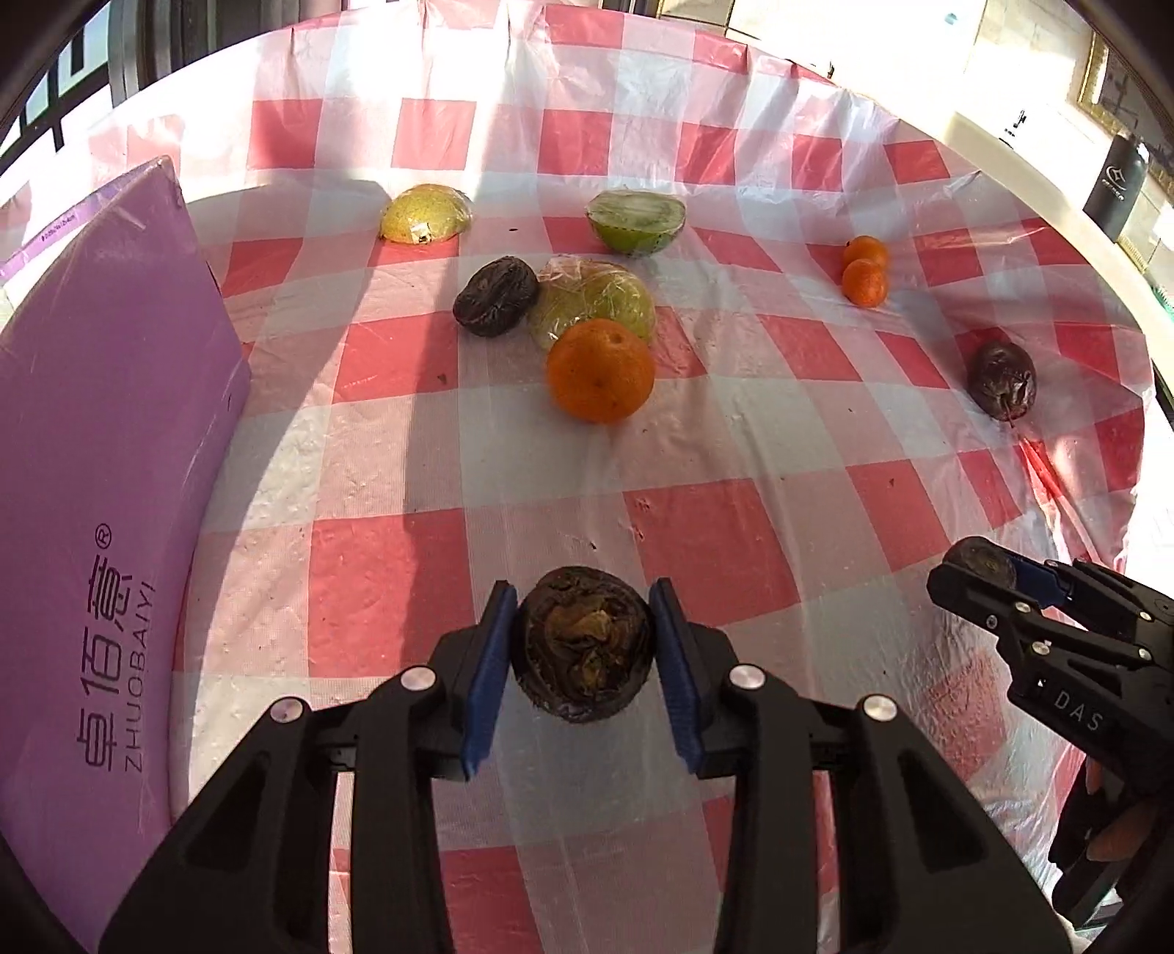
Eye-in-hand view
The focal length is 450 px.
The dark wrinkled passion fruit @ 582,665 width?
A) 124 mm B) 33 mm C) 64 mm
B
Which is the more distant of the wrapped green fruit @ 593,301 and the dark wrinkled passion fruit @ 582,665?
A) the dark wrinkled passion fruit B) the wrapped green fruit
B
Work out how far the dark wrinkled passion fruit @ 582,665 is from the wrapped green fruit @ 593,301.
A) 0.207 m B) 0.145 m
B
